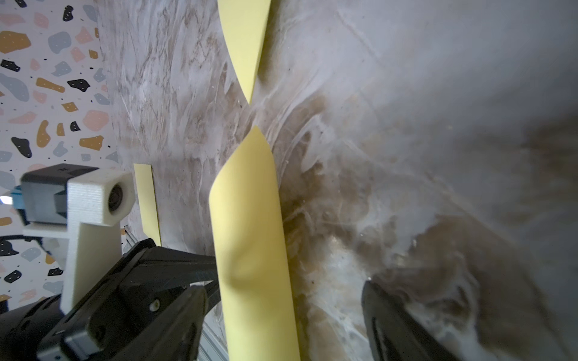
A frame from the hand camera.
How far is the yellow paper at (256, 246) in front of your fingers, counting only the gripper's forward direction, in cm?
1.4 centimeters.
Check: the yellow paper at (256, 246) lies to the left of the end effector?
Yep.
